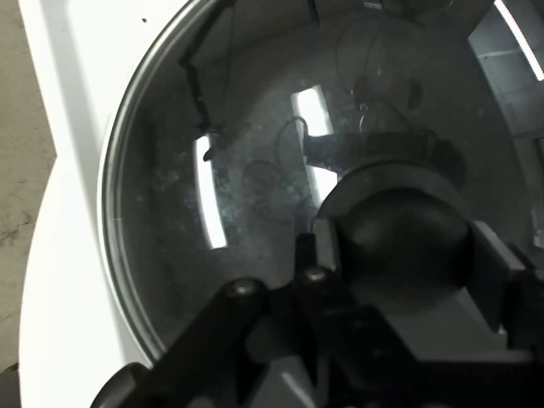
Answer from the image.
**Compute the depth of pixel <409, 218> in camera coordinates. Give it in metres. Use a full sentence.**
The estimated depth of pixel <409, 218> from the camera is 0.147 m.

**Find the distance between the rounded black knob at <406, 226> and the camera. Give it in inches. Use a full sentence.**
The z-distance from the camera to the rounded black knob at <406, 226> is 5.8 in.

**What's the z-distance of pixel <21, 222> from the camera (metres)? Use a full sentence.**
In camera coordinates, pixel <21, 222> has a depth of 1.182 m.

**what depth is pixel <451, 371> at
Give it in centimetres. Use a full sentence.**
In this image, the depth of pixel <451, 371> is roughly 9.1 cm.

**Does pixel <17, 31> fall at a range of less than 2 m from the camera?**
Yes.

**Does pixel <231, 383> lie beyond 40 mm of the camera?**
Yes.

